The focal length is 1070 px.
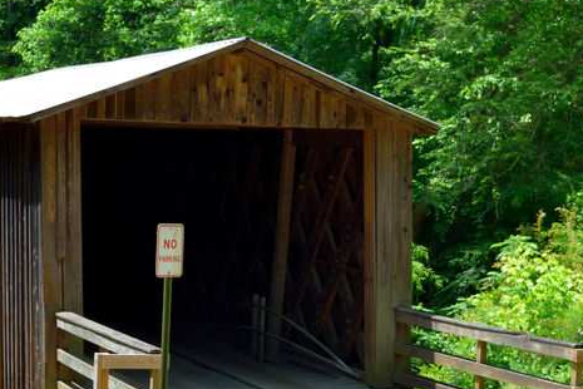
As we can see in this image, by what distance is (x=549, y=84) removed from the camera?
18.6 metres

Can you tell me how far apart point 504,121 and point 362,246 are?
25.9ft

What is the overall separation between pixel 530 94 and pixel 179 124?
9.58m

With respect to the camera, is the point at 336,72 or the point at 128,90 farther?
the point at 336,72

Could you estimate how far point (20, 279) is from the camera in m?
9.88

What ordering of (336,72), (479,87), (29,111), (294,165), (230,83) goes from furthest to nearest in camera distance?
(336,72)
(479,87)
(294,165)
(230,83)
(29,111)

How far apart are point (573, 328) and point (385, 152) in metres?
2.70

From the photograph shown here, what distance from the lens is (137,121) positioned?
33.1 ft

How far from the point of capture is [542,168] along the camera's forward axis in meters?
20.0

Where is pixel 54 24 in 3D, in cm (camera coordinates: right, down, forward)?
(-560, -403, 2502)

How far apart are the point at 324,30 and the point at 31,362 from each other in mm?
14535

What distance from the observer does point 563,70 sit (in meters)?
19.5

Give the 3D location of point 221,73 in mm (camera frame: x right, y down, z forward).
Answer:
(-703, -1204, 10694)

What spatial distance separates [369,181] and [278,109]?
1.31m

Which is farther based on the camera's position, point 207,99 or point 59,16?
point 59,16

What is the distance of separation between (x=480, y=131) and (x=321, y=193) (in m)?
6.61

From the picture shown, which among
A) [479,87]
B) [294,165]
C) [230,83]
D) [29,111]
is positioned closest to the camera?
[29,111]

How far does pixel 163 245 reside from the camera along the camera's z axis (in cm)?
713

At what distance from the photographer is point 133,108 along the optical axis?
10.1 metres

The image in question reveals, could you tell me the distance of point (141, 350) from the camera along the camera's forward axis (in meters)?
8.15

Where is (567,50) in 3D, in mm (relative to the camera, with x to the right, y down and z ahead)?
(4677, -2445, 19161)

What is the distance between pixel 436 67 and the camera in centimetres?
1965

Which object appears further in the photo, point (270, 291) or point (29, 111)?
point (270, 291)
